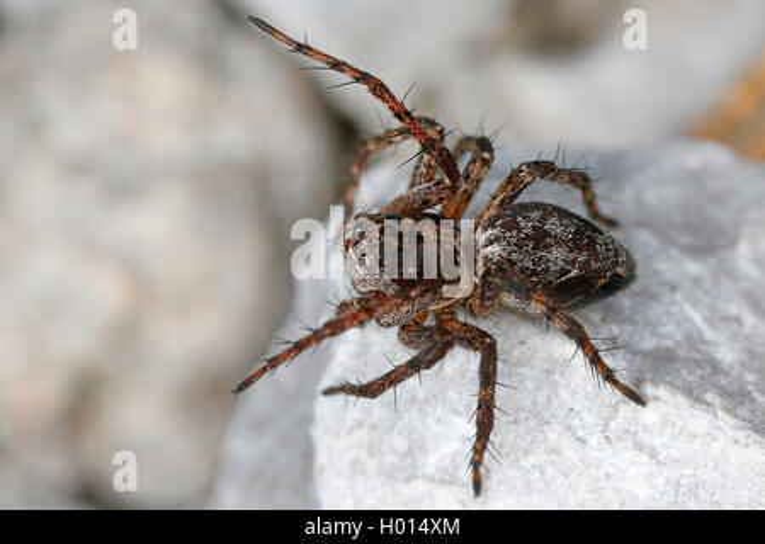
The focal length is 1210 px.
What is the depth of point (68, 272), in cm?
4.1
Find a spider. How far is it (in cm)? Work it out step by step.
Location: (502, 254)
Edges: (250, 19), (641, 403)
Size in the image = √((641 - 250)² + (403 - 19)²) = 548 px
Physical size ≈ 1.4 cm
Distance = focal length × physical size / size in the image = 1210 × 1.4 / 548 = 3.1 cm
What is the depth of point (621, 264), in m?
0.031
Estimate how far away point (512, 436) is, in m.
0.030
